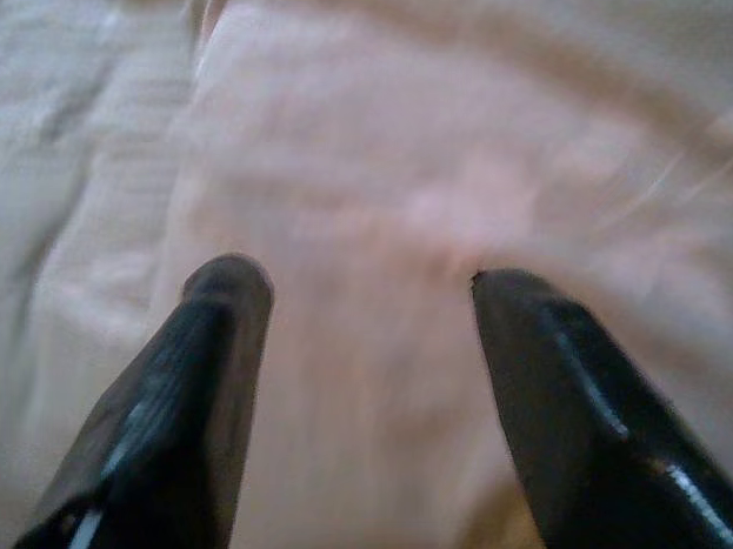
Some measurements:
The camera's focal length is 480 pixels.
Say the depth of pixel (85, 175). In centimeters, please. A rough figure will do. 21 cm
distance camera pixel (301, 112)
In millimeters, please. 198 mm
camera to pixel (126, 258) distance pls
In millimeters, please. 183 mm
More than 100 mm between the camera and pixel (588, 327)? no
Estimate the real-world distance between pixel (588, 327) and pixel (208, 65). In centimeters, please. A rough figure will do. 23 cm
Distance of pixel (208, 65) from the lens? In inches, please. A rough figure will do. 9 in
